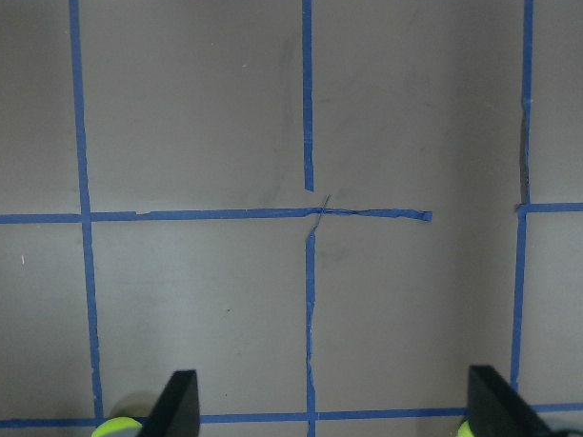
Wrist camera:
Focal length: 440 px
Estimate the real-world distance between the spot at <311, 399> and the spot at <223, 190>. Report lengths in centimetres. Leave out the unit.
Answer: 25.8
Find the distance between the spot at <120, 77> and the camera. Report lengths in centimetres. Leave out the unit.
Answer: 46.7
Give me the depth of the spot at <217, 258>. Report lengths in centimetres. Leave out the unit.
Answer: 48.9
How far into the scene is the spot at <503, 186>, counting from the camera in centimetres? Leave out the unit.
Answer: 48.5
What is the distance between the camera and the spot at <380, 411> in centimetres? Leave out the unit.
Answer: 51.0
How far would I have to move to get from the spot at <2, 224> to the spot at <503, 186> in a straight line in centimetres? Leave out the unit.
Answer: 54.9
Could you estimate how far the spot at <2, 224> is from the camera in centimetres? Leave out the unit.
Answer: 48.2
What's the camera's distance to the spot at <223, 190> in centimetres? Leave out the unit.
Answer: 48.1
